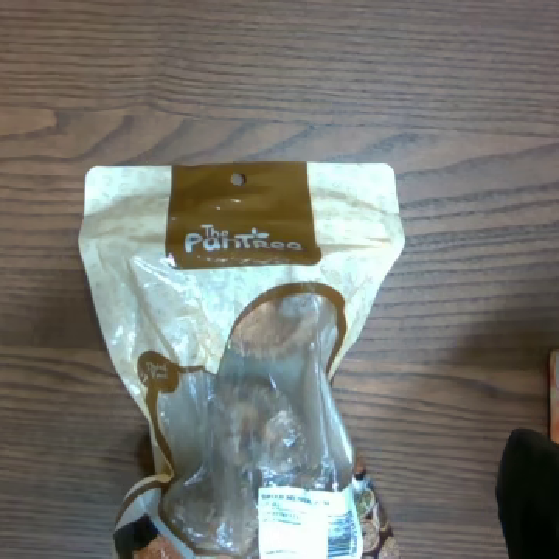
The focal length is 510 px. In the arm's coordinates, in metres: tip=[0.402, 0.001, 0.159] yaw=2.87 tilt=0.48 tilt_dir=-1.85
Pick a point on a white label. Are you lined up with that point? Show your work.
White label: at (309, 522)
Spot straight below the gripper: (206, 360)
Offset right in the picture ≈ 0.048 m
Offset up in the picture ≈ -0.074 m
Picture right, in the arm's axes = (cos(yaw), sin(yaw)) = (cos(2.87), sin(2.87)) = (-0.963, 0.268)
Picture up, in the arm's axes = (-sin(yaw), cos(yaw)) = (-0.268, -0.963)
Move = offset right × picture right + offset up × picture up = 0.048 × (-0.963, 0.268) + (-0.074) × (-0.268, -0.963) = (-0.026, 0.084) m
Target = tip + move = (0.402, 0.001) + (-0.026, 0.084) = (0.376, 0.085) m
Length of the move = √((-0.026)² + 0.084²) = 0.088 m
Lined up (within 0.02 m)? 0.088 ≥ 0.02, so no
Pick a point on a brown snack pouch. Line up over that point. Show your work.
Brown snack pouch: at (241, 253)
Spot straight below the gripper: (206, 360)
Offset right in the picture ≈ 0.015 m
Offset up in the picture ≈ 0.049 m
Picture right, in the arm's axes = (cos(yaw), sin(yaw)) = (cos(2.87), sin(2.87)) = (-0.963, 0.268)
Picture up, in the arm's axes = (-sin(yaw), cos(yaw)) = (-0.268, -0.963)
Move = offset right × picture right + offset up × picture up = 0.015 × (-0.963, 0.268) + 0.049 × (-0.268, -0.963) = (-0.028, -0.043) m
Target = tip + move = (0.402, 0.001) + (-0.028, -0.043) = (0.374, -0.042) m
Length of the move = √((-0.028)² + (-0.043)²) = 0.051 m
Lined up before the move (within 0.02 m)? 0.051 ≥ 0.02, so no
